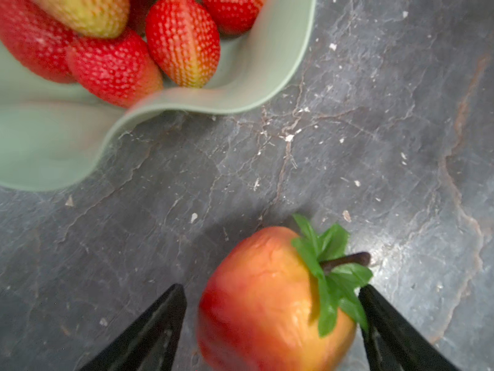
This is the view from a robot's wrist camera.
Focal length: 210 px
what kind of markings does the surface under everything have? it's dark grey with lighter, crack-like veins and small pale specks.
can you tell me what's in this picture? a red and yellow-orange fruit with green leaves sits near two black gripper fingers, with a pale green wavy-edged bowl of strawberries on a dark stone-look surface.
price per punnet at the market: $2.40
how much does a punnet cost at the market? $2.40
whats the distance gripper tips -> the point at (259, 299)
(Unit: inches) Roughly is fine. 1
